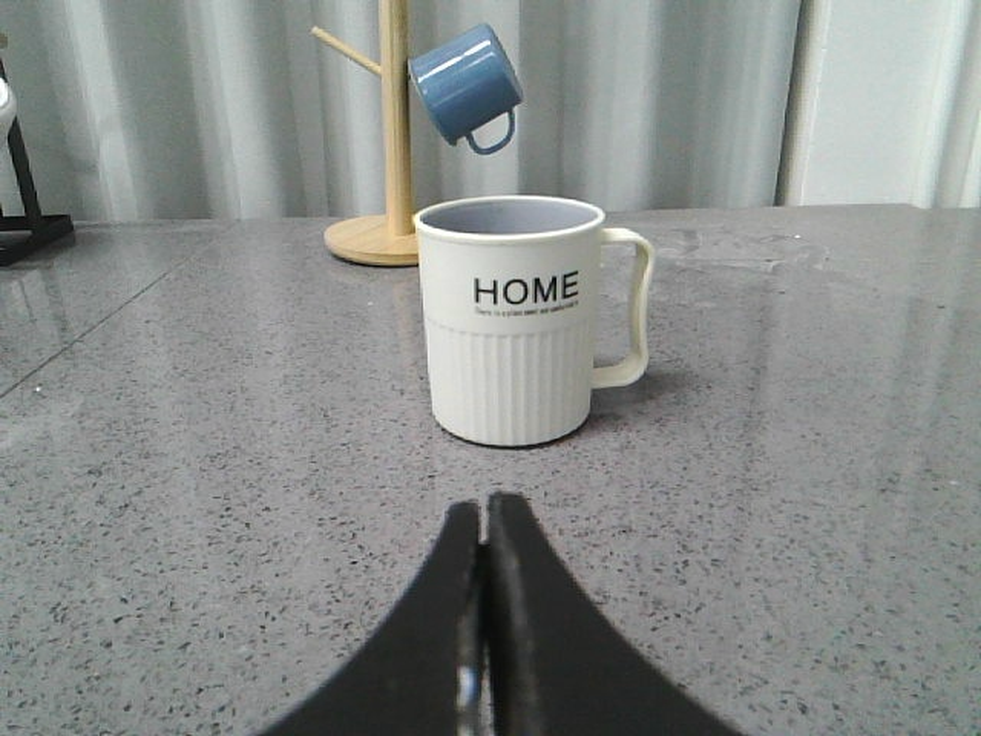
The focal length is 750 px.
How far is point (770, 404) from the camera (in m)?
0.367
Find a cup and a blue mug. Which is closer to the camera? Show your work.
Cup: pixel (511, 322), depth ≈ 30.6 cm
Blue mug: pixel (463, 89), depth ≈ 56.9 cm
Comparison: 30.6 < 56.9
Closer: cup
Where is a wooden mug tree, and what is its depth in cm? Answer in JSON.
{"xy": [394, 140], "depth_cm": 60.9}
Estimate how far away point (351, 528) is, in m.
0.279
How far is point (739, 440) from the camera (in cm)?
33.4
